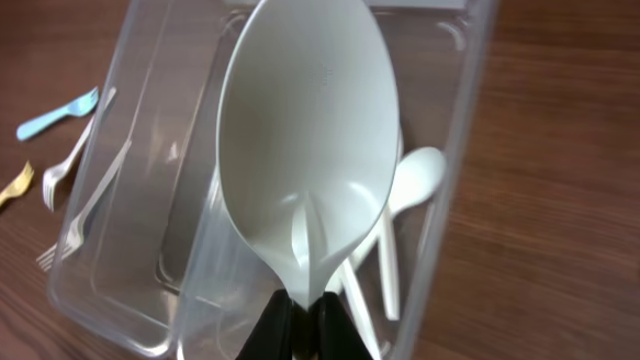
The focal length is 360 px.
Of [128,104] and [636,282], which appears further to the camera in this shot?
[128,104]

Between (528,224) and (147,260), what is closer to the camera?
(528,224)

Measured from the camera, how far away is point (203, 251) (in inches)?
13.20

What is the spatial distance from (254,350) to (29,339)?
1.578ft

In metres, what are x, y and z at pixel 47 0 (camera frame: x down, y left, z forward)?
(-0.259, 0.393, 0.490)

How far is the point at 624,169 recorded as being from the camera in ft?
0.797

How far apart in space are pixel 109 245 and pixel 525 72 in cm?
37.8

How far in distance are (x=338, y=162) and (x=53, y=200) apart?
1.382ft

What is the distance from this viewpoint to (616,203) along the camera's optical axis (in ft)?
0.791

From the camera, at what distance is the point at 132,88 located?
29.6 cm

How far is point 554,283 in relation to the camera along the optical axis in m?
0.244

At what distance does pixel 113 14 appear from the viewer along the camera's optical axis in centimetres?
43.7

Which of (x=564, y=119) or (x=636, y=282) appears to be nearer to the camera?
(x=636, y=282)

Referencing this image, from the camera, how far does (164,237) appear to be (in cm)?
35.3

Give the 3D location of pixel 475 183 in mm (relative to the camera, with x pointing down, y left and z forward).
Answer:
(3, -116, 270)

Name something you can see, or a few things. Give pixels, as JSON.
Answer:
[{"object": "white spoon", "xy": [309, 134]}]

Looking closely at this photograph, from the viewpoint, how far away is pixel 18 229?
425 millimetres

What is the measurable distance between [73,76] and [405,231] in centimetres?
45.4
